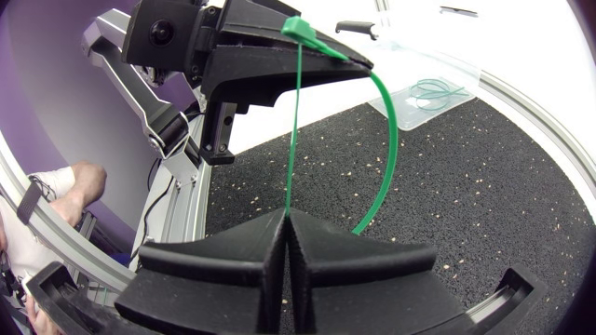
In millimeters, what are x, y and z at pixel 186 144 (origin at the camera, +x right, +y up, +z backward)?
(-207, 25, -392)

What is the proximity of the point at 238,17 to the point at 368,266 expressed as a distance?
113 mm

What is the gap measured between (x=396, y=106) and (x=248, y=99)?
13.65 inches

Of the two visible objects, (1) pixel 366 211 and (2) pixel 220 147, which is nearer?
(2) pixel 220 147

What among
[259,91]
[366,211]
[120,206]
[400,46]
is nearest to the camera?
[259,91]

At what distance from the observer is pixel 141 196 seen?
1.204 meters

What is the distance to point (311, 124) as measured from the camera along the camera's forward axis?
16.83 inches

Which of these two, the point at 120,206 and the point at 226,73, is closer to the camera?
the point at 226,73

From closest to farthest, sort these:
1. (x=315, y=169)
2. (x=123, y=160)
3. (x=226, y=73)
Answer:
(x=226, y=73), (x=315, y=169), (x=123, y=160)

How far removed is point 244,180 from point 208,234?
11.8 centimetres

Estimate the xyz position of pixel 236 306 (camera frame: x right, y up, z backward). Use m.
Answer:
(-0.010, -0.028, -0.031)

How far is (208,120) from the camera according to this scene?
13.7cm

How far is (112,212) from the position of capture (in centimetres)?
97.2

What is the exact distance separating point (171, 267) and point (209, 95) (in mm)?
91

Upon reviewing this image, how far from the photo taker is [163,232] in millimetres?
302

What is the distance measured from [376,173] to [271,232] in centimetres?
24.9

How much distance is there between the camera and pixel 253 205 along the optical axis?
317 mm

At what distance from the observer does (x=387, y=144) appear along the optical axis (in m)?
0.310

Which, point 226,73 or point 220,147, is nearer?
point 226,73

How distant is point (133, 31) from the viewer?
8.0 centimetres

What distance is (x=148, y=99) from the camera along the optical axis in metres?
0.326

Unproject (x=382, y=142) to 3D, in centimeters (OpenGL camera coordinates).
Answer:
(15.0, 2.3, -31.8)

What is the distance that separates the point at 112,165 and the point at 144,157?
0.908 ft
